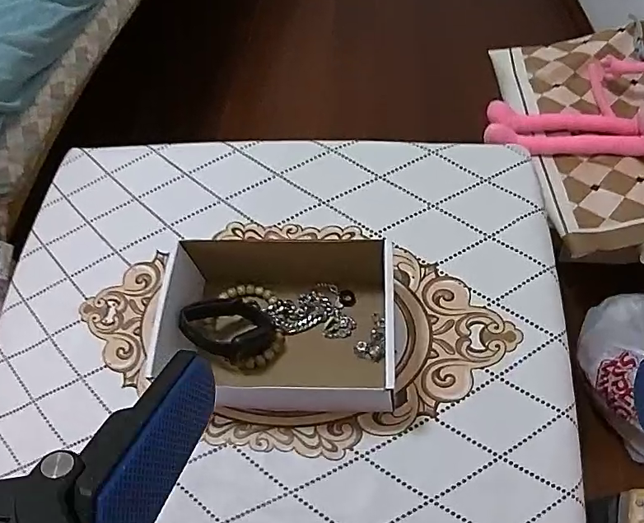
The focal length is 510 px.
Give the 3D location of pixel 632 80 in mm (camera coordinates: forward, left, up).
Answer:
(794, -584, 344)

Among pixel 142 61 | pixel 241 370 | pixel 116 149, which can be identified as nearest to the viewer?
pixel 241 370

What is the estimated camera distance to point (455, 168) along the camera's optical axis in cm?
49.7

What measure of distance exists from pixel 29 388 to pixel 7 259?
0.25 metres

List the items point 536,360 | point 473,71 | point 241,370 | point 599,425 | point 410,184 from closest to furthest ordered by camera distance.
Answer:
point 536,360 < point 241,370 < point 410,184 < point 599,425 < point 473,71

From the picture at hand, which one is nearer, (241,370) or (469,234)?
(241,370)

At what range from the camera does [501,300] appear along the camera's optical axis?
420mm

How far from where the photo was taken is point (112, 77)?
1385 mm

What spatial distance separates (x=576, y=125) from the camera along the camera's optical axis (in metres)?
0.77

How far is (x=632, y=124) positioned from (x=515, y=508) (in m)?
0.72

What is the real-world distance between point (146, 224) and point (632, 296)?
29.59 inches

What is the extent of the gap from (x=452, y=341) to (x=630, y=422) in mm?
437

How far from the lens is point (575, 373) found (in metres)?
0.77

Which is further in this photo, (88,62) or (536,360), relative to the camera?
(88,62)

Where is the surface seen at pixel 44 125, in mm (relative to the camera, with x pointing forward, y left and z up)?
(685, 442, 192)

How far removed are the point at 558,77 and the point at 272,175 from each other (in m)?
0.63

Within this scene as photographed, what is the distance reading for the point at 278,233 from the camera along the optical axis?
48.7 cm

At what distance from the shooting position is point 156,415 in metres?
0.09

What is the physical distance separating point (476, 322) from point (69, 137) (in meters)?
1.26

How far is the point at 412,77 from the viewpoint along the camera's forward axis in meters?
1.22

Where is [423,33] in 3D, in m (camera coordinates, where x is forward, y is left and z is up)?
(1.313, -0.272, 0.644)

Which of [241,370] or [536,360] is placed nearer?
[536,360]

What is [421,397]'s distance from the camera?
38.9 cm
